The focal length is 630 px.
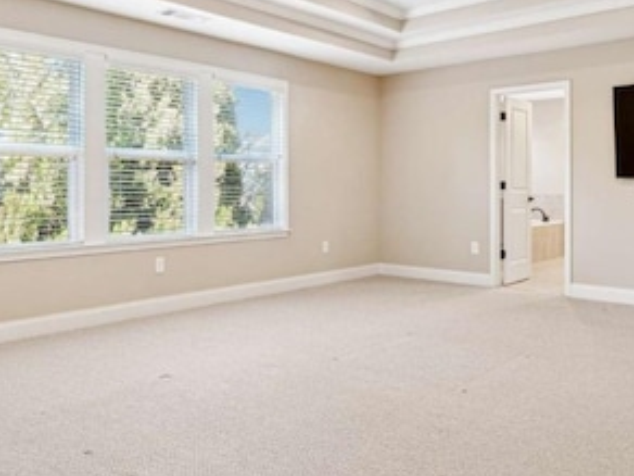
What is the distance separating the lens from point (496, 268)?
21.9 ft

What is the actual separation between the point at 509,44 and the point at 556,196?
5.04 metres

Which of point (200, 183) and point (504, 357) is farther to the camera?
point (200, 183)

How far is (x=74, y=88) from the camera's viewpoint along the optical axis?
186 inches

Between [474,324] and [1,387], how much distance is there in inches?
127

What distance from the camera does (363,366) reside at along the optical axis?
12.6 feet

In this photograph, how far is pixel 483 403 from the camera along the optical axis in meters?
3.19

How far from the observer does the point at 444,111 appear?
6.90 metres

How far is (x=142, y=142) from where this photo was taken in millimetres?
5189

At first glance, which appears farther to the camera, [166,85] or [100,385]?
[166,85]

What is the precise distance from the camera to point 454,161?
6854 mm

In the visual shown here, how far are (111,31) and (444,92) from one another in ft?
11.9

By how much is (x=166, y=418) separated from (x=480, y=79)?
496cm

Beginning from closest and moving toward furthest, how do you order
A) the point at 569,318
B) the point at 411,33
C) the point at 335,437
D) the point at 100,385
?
the point at 335,437
the point at 100,385
the point at 569,318
the point at 411,33

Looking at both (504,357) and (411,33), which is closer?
(504,357)

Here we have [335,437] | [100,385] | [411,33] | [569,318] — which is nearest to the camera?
[335,437]

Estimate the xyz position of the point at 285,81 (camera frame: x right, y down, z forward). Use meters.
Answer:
(-0.31, -1.59, 6.27)

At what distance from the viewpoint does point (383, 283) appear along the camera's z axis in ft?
22.6

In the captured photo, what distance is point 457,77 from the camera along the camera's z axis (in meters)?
6.75

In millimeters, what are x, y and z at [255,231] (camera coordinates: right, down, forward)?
(-589, -82, 6164)

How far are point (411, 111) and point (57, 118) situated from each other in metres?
3.99

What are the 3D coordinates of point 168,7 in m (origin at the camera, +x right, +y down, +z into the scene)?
(-1.10, -1.72, 4.61)

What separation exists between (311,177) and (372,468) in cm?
445
